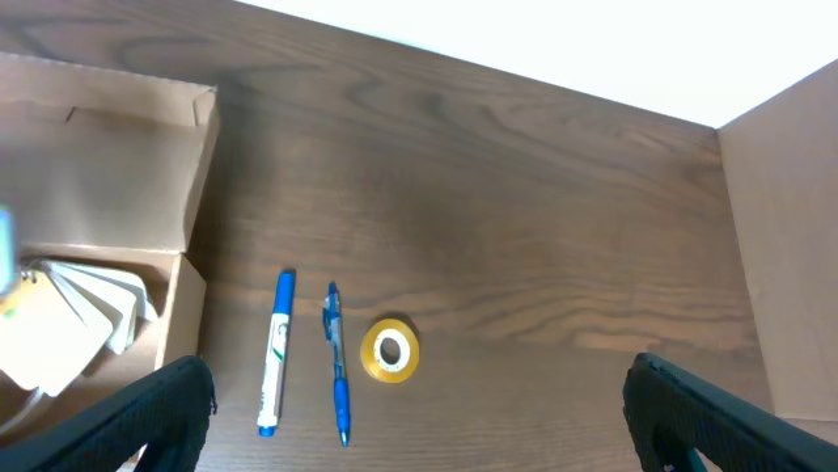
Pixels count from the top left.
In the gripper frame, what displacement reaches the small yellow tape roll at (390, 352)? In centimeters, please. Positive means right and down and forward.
-2.5, 20.1, 25.2
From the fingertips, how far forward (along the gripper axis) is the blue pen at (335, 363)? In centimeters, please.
23.4
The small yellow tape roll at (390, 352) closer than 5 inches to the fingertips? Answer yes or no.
no
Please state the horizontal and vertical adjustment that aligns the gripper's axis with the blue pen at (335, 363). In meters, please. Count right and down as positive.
-0.075, 0.200
